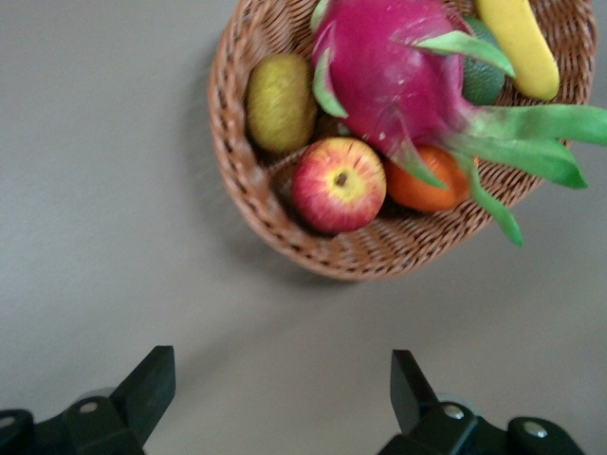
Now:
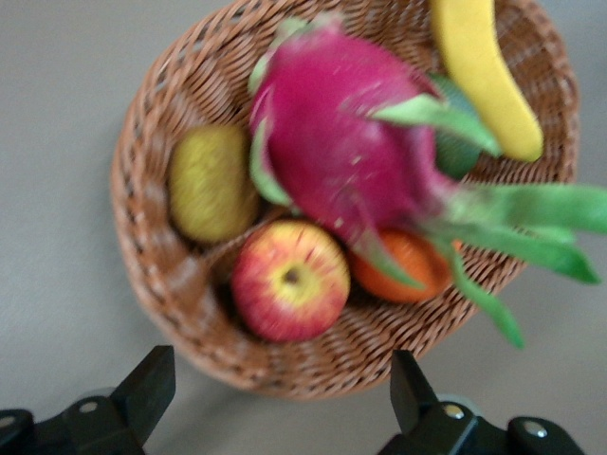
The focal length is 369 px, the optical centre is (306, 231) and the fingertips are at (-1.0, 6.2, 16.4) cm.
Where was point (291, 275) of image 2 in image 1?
[342, 178]
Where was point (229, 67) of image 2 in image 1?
[294, 6]
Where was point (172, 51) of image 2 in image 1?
out of view
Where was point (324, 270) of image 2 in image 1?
[368, 174]
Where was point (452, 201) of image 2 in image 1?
[475, 120]
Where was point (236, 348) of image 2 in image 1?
[295, 234]
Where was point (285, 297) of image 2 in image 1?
[336, 195]
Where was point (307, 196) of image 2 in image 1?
[360, 112]
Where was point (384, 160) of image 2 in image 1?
[423, 83]
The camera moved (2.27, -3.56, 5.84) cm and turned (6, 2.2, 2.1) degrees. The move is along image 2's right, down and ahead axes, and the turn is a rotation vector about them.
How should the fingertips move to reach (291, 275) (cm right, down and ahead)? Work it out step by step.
In image 1: (342, 178)
Lens distortion: small
Corrected for the turn = (342, 178) rotated by (-6, -2.2, -2.1) degrees = (326, 216)
Shift in y = 216 - 275 = -59 px
Pixels from centre = 216 - 231 = -15 px
Depth = (focal length · move down - pixels from centre · move ahead) / shift = (369 · (-3.56) - (-15) · 5.84) / (-59) = (-1313.64 - (-87.6)) / (-59) = -1226.04 / (-59) = 20.8 cm
Right of the camera = (x - centre x) · depth / focal length = (291 - 306) · 20.8 / 369 = -0.8 cm
Down from the camera = (y - centre y) · depth / focal length = (275 - 231) · 20.8 / 369 = 2.5 cm
From the fingertips = (right, down, depth) - fingertips = (-0.8, 2.5, 20.8) - (-1.0, 6.2, 16.4) = (0.2, -3.7, 4.4) cm
Between the fingers? no
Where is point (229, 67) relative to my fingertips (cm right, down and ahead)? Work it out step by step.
In image 1: (294, 6)
Lens distortion: small
Corrected for the turn = (294, 6) rotated by (-6, -2.2, -2.1) degrees = (274, 56)
Shift in x = 274 - 229 = 45 px
Pixels from centre = 274 - 306 = -32 px
Depth = (focal length · move right - pixels from centre · move ahead) / shift = (369 · 2.27 - (-32) · 5.84) / 45 = (837.63 - (-186.88)) / 45 = 1024.51 / 45 = 22.8 cm
Right of the camera = (x - centre x) · depth / focal length = (229 - 306) · 22.8 / 369 = -4.8 cm
Down from the camera = (y - centre y) · depth / focal length = (67 - 231) · 22.8 / 369 = -10.1 cm
From the fingertips = (right, down, depth) - fingertips = (-4.8, -10.1, 22.8) - (-1.0, 6.2, 16.4) = (-3.8, -16.3, 6.4) cm
Between the fingers? no
